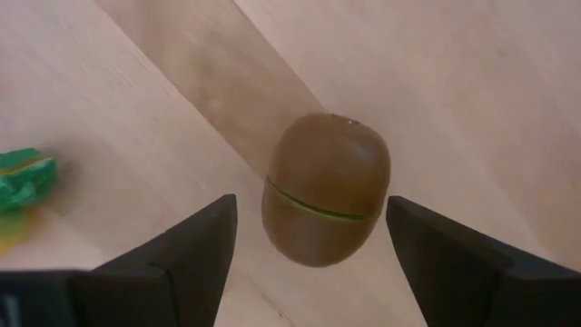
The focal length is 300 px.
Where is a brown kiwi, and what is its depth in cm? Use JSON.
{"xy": [328, 180], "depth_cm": 10.7}
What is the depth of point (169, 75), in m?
0.14
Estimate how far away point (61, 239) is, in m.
0.16
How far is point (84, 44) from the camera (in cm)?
13.7
